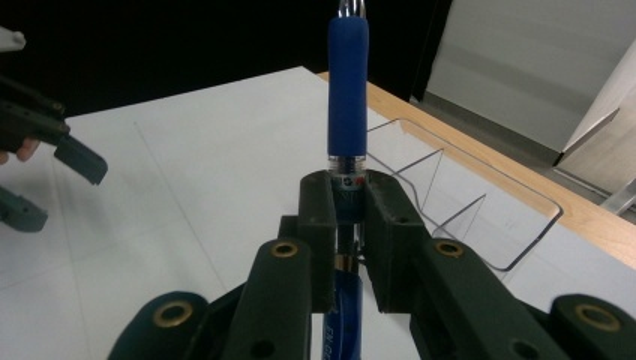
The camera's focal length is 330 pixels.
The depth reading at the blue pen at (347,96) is 94 millimetres.
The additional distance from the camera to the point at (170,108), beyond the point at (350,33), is 362 millimetres.
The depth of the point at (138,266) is 262 millimetres.
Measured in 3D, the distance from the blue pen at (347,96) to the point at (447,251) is 50 millimetres.
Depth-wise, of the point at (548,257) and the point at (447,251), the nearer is the point at (447,251).
